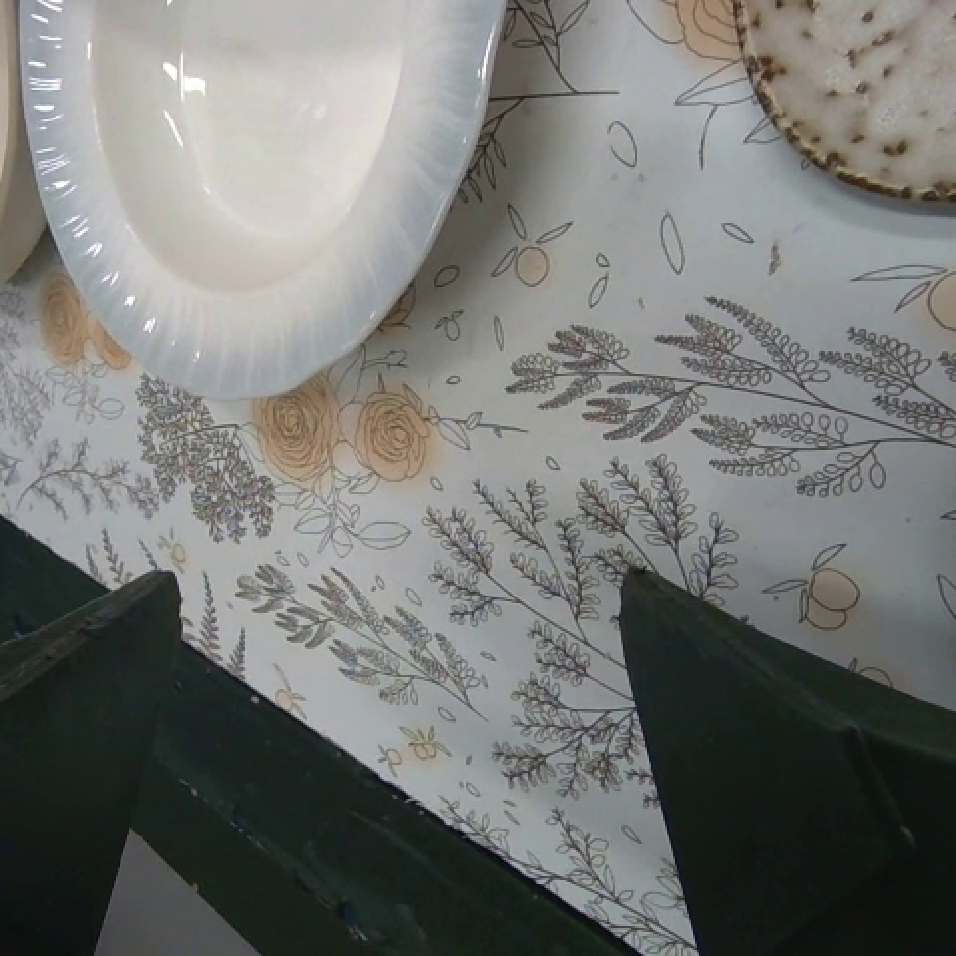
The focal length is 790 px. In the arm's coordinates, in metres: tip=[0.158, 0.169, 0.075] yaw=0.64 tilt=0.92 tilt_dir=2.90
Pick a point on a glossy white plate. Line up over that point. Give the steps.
Glossy white plate: pixel (249, 160)
Where the gripper would land: (565, 523)
Error right in the picture ≈ -0.103 m
Error up in the picture ≈ 0.096 m
Picture right, in the arm's axes = (cos(yaw), sin(yaw)) = (cos(0.64), sin(0.64)) = (0.802, 0.597)
Picture up, in the arm's axes = (-sin(yaw), cos(yaw)) = (-0.597, 0.802)
Move = error right × picture right + error up × picture up = -0.103 × (0.802, 0.597) + 0.096 × (-0.597, 0.802) = (-0.140, 0.016) m
Target = tip + move = (0.158, 0.169) + (-0.140, 0.016) = (0.018, 0.185) m
Length of the move = √((-0.140)² + 0.016²) = 0.141 m
Lined up already (within 0.02 m)? 0.141 ≥ 0.02, so no
